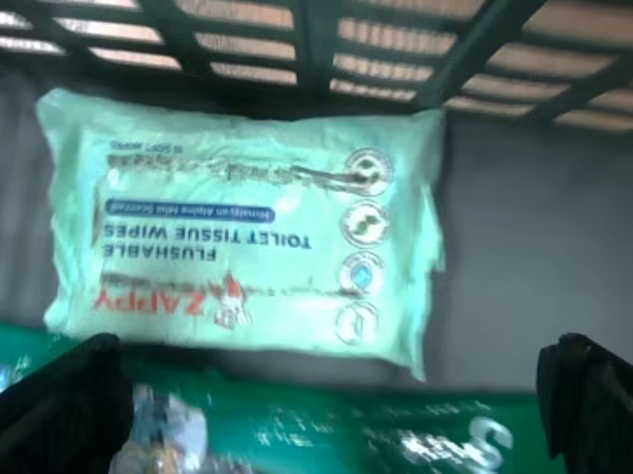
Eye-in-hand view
Would moving the gripper 12 centimeters in its pointing direction leave it still before the green packet at x=290, y=431? Answer: No
need to line the fingers up with the pale teal packet at x=246, y=227, which way, left or right? Answer: Left, no doubt.
In order to align with the green packet at x=290, y=431, should the arm translate left or right? Answer: The answer is left.
How far does the arm still need to advance before the fingertips are even with the pale teal packet at x=246, y=227, in cm? Roughly is fine. Answer: About 7 centimeters along the axis.
